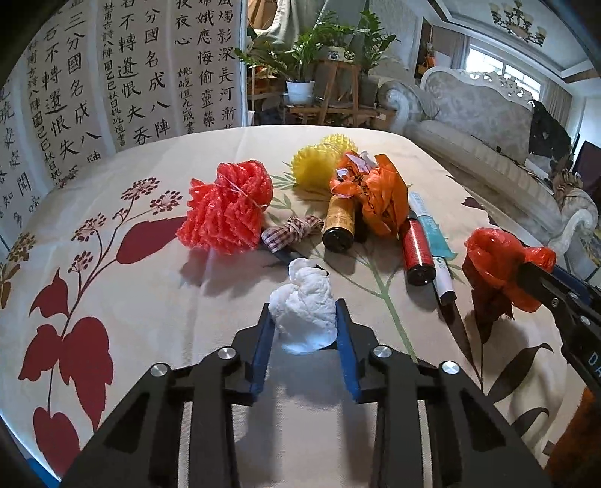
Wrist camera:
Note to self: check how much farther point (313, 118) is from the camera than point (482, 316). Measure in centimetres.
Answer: 106.2cm.
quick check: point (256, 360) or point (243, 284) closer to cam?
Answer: Point (256, 360).
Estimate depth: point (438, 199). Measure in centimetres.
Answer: 24.7cm.
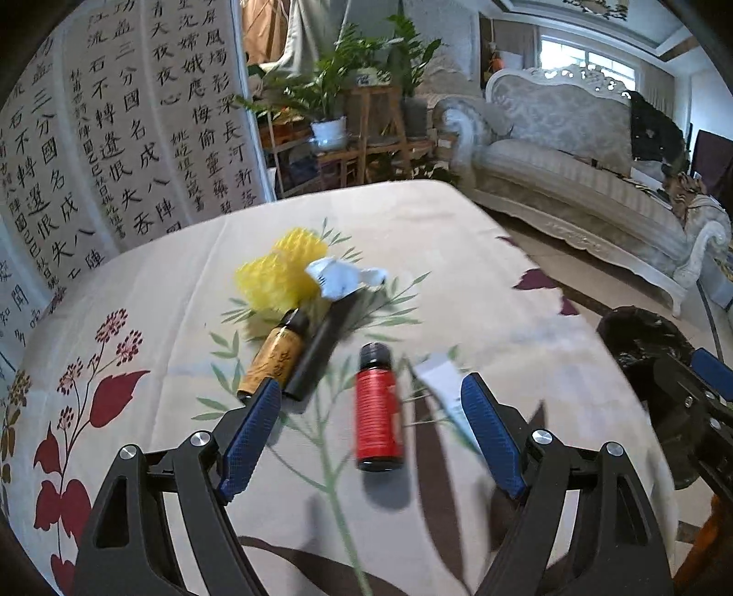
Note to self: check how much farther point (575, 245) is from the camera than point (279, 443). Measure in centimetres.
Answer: 106.4cm.
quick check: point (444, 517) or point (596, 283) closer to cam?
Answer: Point (444, 517).
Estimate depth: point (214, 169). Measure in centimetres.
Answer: 78.7cm.
